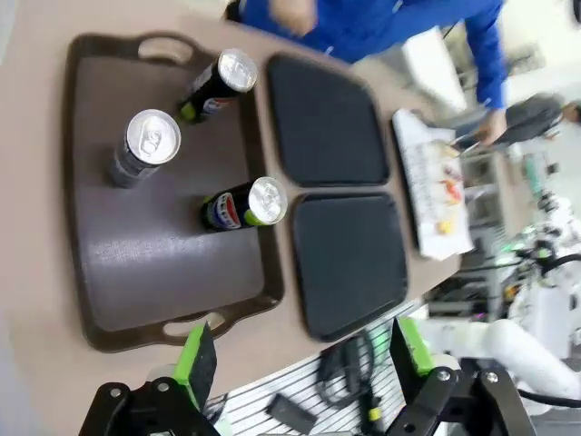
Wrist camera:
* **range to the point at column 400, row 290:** 721 mm
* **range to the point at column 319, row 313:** 545 mm
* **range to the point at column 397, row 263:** 723 mm
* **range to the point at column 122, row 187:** 356 mm
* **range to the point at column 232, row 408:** 577 mm
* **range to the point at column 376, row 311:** 648 mm
